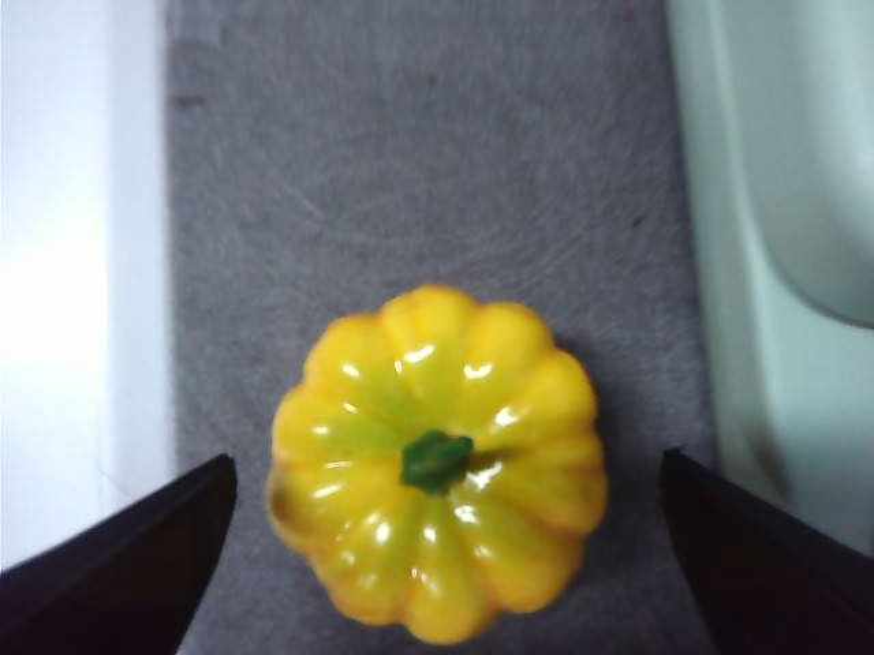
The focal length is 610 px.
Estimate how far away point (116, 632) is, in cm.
8.6
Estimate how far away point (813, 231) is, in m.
0.12
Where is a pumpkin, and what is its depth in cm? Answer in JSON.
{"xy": [376, 545], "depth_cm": 11.8}
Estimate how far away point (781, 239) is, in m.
0.12
